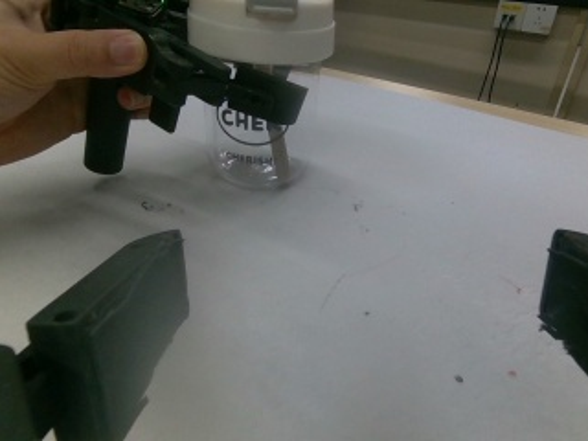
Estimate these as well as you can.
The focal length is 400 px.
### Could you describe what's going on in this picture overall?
A hand at the upper left is holding a black device in front of a clear container with a white lid, which stands on a pale tabletop marked with small specks and scuffs. Two dark gripper fingers reach in from the left and right sides of the view. Behind the table is a wall with a power outlet and dark cables plugged in.

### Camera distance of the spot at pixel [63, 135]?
24.9 cm.

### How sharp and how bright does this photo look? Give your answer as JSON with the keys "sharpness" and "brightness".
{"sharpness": "somewhat soft and grainy", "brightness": "rather dim"}

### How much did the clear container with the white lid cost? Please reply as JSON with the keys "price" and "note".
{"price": null, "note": "The photo doesn't show what the container cost, so I can't tell."}

